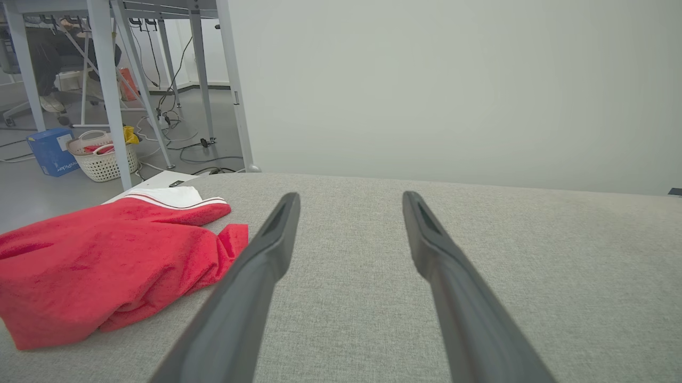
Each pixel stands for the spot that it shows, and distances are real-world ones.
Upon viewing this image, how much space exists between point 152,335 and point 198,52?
4.726 ft

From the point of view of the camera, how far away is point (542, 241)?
32.0 cm

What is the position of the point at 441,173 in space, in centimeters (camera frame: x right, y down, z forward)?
(26.9, -2.6, 69.3)

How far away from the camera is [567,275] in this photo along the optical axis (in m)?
0.273

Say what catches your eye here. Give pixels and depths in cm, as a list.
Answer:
- white basket (94, 165): 111.4 cm
- crumpled garment (95, 266): 19.9 cm

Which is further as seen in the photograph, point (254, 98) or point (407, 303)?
point (254, 98)

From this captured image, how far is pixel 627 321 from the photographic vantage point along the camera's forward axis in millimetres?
226

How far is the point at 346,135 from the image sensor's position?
679 mm

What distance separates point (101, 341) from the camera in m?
0.213

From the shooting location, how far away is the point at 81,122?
1.754 metres

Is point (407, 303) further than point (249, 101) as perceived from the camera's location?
No

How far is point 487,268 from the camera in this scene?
28.1 cm

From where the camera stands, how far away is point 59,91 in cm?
194.4

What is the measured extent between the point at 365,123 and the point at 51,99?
2444 mm

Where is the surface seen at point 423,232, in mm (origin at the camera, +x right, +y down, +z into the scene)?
(26, 16, 82)

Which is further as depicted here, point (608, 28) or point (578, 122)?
point (578, 122)

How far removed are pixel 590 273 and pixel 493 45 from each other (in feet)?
1.527

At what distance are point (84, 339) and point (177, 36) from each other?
3186mm
